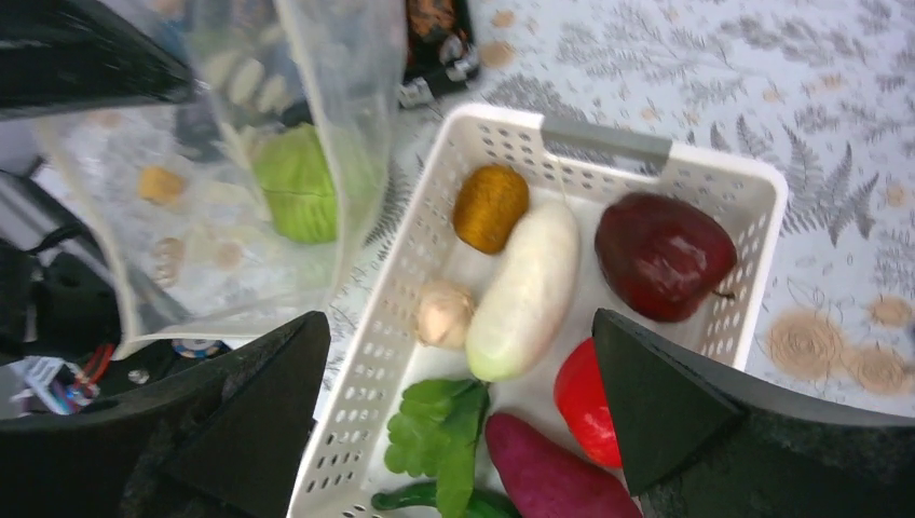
Laying a cloth over one half of the frame, left or right, which half leaves the part of the white basket at (732,186) covered? -> right
Printing this photo line by line beginning at the top, would the purple sweet potato start printing later than the garlic bulb? -> yes
